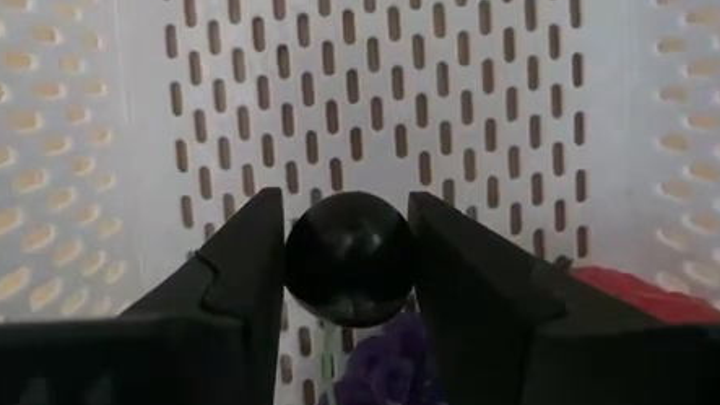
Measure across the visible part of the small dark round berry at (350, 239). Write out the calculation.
Real size ≈ 2.4 cm
Edge pixels: (350, 192), (350, 326)
Size in the image = 326 - 192 = 134 px
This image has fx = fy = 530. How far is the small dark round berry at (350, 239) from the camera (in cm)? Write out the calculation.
Distance from the camera = focal length × real size / size in the image = 530 × 2.4 / 134 = 9.5 cm
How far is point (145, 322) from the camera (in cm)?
3.6
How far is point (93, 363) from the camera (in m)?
0.035
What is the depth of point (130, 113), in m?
0.132
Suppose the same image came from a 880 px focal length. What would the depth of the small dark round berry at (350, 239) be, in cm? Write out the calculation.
Distance from the camera = focal length × real size / size in the image = 880 × 2.4 / 134 = 15.8 cm
